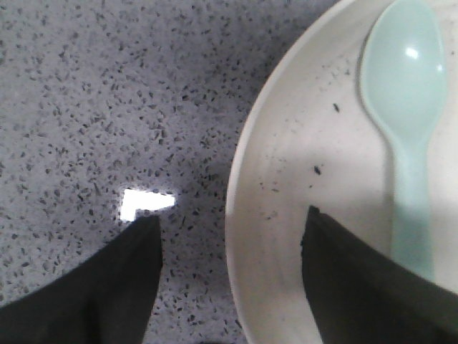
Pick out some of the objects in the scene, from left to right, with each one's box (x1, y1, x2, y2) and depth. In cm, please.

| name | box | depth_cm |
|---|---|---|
| white bowl | [225, 0, 458, 344] | 14.9 |
| light green spoon | [360, 0, 447, 280] | 14.1 |

